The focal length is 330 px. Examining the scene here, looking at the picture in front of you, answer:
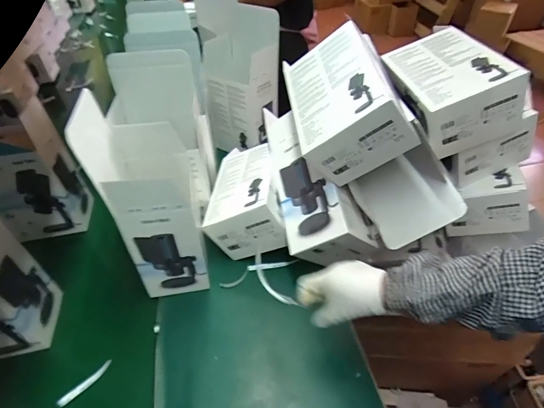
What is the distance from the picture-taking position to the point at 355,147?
516 mm

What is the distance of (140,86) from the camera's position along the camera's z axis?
62.9 cm

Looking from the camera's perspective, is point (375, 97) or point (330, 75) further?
point (330, 75)

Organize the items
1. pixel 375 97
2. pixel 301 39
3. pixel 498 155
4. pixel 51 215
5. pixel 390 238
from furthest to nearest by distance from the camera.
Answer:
pixel 301 39 > pixel 51 215 > pixel 498 155 > pixel 390 238 > pixel 375 97

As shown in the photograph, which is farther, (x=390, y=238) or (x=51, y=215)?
(x=51, y=215)

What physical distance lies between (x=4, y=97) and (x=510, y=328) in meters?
1.47

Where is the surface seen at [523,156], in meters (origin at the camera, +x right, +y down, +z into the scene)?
(0.526, -0.098, 0.686)

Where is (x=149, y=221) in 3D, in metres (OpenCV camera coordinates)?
(-0.189, 0.028, 0.508)

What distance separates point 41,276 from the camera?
0.61 meters

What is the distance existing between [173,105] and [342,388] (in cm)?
59.9

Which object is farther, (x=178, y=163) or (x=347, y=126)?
(x=178, y=163)

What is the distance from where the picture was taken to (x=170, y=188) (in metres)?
0.47

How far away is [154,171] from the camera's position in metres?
0.62

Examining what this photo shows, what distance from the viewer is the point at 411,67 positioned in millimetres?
629

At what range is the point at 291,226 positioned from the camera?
60.4 centimetres

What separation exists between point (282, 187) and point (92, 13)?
2.45 meters

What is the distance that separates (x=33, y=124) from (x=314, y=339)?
667mm

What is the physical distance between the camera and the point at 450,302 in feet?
1.22

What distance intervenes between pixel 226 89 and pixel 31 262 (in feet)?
1.89

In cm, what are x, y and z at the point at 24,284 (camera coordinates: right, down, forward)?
(-42.6, 13.8, 56.5)

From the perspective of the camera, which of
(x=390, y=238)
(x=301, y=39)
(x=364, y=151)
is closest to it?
(x=364, y=151)

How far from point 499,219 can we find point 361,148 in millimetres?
400

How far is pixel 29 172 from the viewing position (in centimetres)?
65.8
